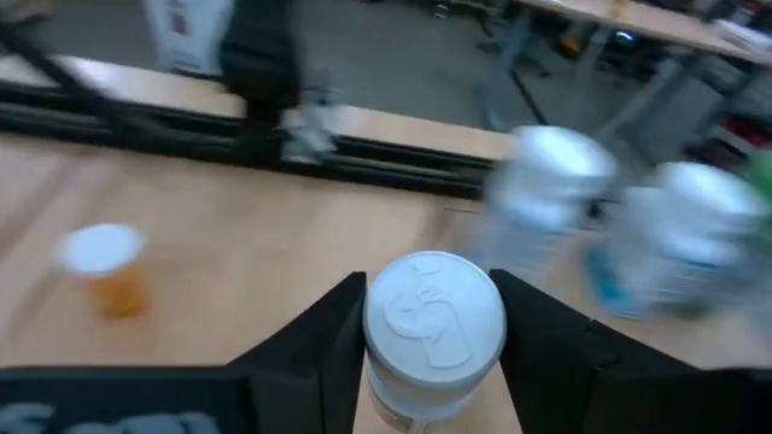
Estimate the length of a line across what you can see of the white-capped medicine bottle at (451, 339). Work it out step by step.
Physical span ≈ 3.1 cm
Opposite edges: (367, 347), (506, 335)
Span in pixels = √((506 − 367)² + (347 − 335)²) = 140 px
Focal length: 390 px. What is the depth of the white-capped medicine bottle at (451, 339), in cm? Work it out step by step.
Depth = focal length × physical span ÷ span in pixels = 390 × 3.1 ÷ 140 = 8.6 cm
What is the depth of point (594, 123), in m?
2.846
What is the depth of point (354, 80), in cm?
247.5
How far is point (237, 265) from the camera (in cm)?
36.0
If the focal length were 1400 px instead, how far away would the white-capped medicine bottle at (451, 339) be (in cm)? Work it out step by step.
Depth = focal length × physical span ÷ span in pixels = 1400 × 3.1 ÷ 140 = 31.0 cm
